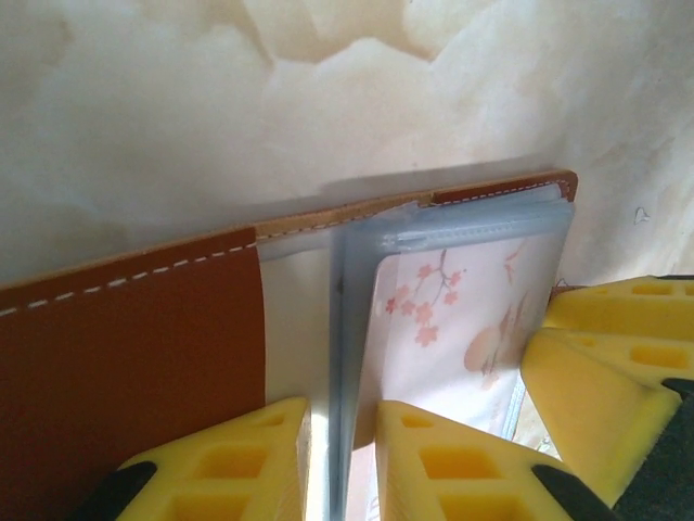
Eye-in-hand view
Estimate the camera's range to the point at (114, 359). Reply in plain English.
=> About 6.2 cm.
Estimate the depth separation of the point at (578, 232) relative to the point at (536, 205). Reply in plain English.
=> Just about 4.6 cm.
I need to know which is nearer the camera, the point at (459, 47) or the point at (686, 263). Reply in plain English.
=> The point at (459, 47) is nearer.
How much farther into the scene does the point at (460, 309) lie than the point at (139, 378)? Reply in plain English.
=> 2.8 cm behind.
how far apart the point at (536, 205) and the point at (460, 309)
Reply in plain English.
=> Roughly 3.1 cm in a straight line.
